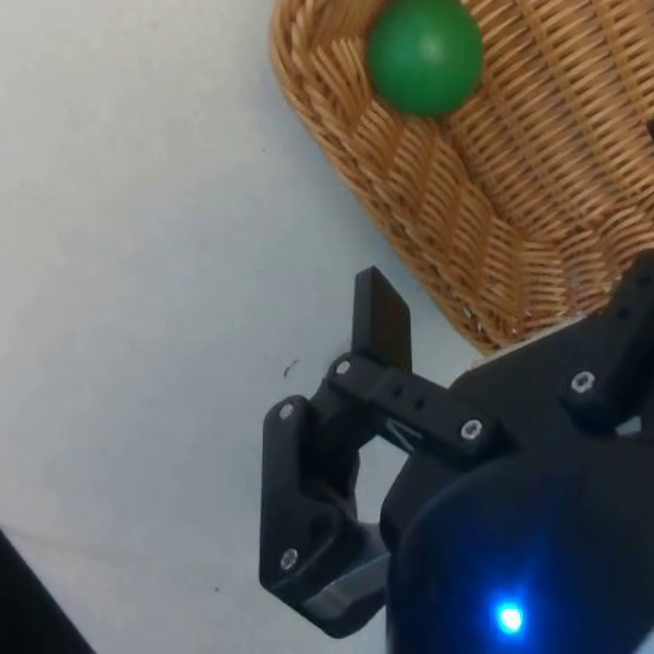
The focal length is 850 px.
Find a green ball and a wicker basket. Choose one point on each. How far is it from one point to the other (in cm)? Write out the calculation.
Green ball: at (424, 53), depth ≈ 31.3 cm
Wicker basket: at (555, 229), depth ≈ 38.7 cm
Gap across the image ≈ 8.2 cm
Depth gap = 38.7 - 31.3 = 7.4 cm
Total distance = sqrt(gap across the image^2 + depth gap^2) = sqrt(8.2^2 + 7.4^2) = 11.0 cm
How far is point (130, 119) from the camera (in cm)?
38.0
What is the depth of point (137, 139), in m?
0.386
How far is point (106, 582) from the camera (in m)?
0.593
